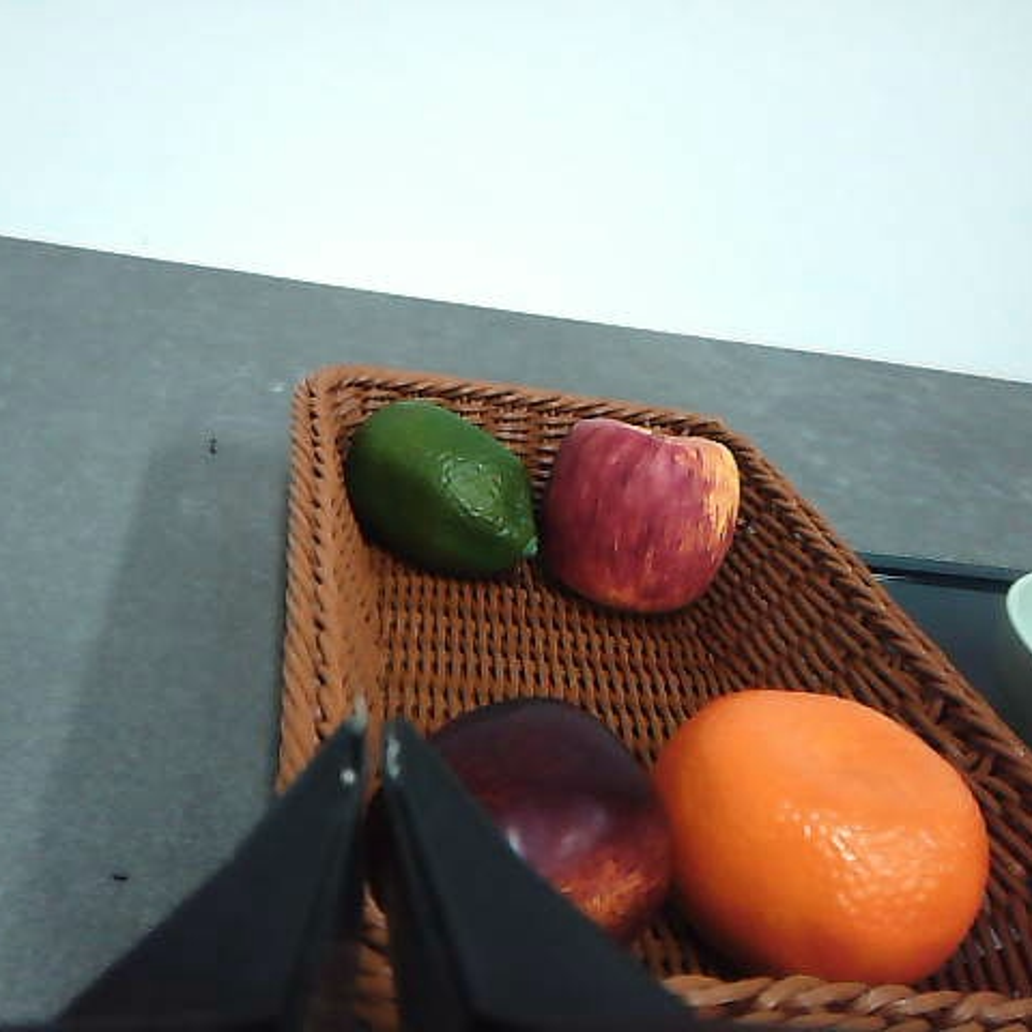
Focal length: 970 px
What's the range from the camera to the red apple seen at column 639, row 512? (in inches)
approx. 13.5 in
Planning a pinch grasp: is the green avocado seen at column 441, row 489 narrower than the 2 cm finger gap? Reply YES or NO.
NO
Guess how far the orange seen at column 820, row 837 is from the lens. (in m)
approx. 0.215 m
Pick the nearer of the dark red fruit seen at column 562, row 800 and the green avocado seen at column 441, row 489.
the dark red fruit
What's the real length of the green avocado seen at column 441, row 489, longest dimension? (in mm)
approx. 83 mm
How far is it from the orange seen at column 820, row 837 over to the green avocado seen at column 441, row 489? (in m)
approx. 0.179 m
